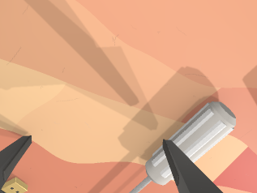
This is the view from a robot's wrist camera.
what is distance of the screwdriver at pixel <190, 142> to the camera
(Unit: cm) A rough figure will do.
18 centimeters.
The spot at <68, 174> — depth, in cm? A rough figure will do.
Approximately 20 centimeters.
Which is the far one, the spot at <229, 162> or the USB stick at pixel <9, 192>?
The farther one is the spot at <229, 162>.
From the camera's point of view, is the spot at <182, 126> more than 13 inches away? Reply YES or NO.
NO
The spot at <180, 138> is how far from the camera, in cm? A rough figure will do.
Looks like 18 centimeters.
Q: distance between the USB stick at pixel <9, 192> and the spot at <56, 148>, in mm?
47 millimeters or so.
